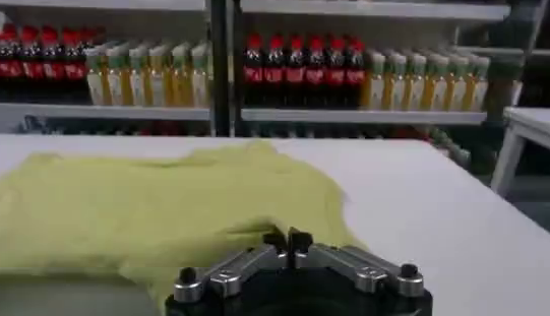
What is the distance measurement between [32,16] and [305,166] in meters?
1.434

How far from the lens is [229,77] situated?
107.7 cm

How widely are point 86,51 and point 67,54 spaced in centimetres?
6.3

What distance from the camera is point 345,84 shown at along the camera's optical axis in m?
1.187

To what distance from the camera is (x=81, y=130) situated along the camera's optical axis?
1392mm

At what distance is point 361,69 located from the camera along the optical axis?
46.03 inches

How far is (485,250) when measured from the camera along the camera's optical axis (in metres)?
0.381

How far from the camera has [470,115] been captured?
1.194 metres

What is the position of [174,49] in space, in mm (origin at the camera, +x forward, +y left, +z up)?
(1186, 351, 378)

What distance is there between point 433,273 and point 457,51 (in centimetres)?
124.1

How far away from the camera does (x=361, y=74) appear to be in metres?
1.169

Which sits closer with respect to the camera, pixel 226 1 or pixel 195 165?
pixel 195 165

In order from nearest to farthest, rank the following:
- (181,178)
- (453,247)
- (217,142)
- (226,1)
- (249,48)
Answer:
(453,247)
(181,178)
(217,142)
(226,1)
(249,48)

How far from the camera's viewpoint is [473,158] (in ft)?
4.267

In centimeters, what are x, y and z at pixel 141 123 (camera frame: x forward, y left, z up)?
(140.4, 55.2, 14.2)

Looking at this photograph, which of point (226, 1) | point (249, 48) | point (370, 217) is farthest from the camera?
point (249, 48)

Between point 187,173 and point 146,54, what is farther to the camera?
point 146,54

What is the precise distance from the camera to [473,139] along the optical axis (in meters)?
1.305

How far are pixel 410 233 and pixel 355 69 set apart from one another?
861mm

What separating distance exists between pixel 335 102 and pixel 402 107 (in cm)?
23.9

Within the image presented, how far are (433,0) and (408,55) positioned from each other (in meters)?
0.186

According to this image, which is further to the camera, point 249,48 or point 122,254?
point 249,48

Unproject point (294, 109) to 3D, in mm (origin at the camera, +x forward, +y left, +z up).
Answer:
(1189, -67, 170)
